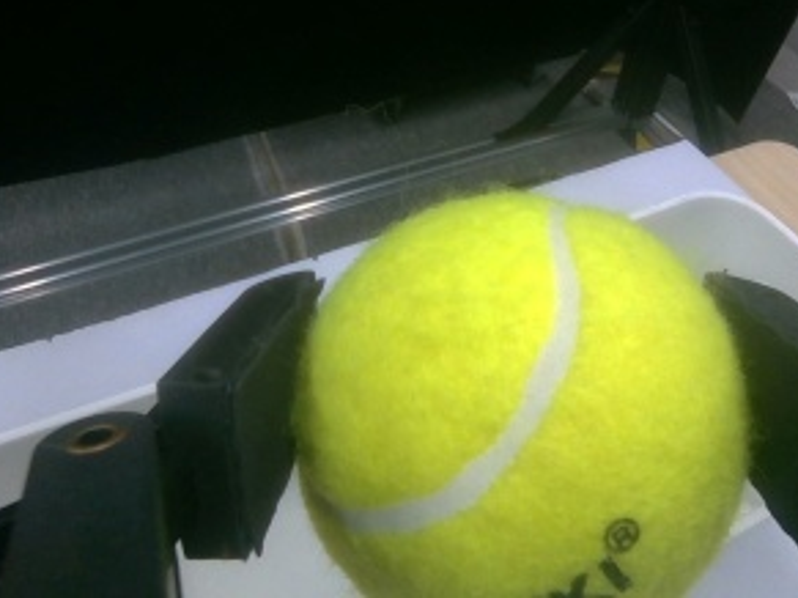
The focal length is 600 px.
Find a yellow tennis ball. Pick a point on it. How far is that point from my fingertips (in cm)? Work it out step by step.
Where the fingertips would meet: pixel (501, 303), depth ~ 11.2 cm
Yellow tennis ball: pixel (519, 393), depth ~ 6.9 cm
Ahead = object depth - fingertip depth = 6.9 - 11.2 = -4.3 cm
Right of the fingertips ~ -0.1 cm
Down from the fingertips ~ 0.8 cm
Distance = sqrt(ahead**2 + right**2 + down**2) = sqrt((-4.3)**2 + (-0.1)**2 + 0.8**2) = 4.4 cm
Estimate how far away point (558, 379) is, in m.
0.069
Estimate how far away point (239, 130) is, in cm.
125.6
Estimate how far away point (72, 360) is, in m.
0.262
